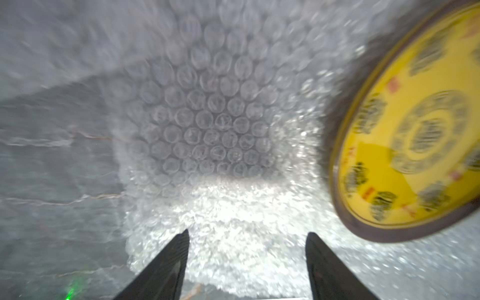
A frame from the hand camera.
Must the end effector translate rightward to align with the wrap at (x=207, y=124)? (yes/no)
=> no
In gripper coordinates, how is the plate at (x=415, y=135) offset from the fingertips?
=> right by 114 mm, up by 46 mm and forward by 38 mm
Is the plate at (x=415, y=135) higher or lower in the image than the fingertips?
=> higher
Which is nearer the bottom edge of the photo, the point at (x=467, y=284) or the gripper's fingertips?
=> the point at (x=467, y=284)
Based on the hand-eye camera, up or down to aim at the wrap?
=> up
